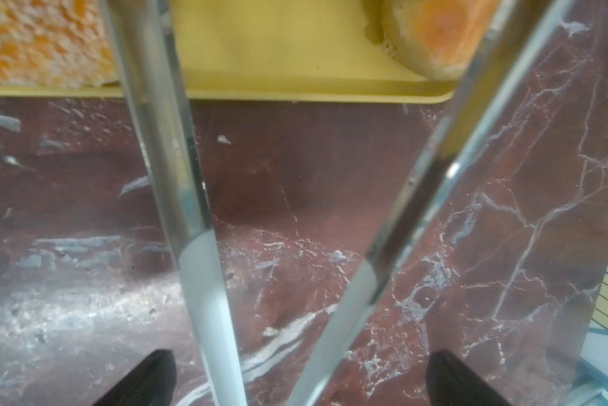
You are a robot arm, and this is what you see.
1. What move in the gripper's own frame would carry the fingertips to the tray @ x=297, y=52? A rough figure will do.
2mm left, then 91mm up, then 74mm forward.
